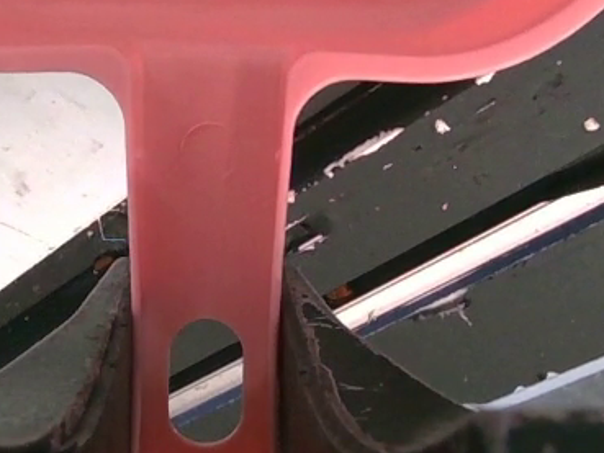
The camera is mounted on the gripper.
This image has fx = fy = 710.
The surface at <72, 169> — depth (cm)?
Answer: The camera is 19.7 cm from the surface at <72, 169>.
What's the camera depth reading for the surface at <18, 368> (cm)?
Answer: The depth is 8.8 cm.
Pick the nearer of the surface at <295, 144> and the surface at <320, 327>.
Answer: The surface at <320, 327> is closer to the camera.
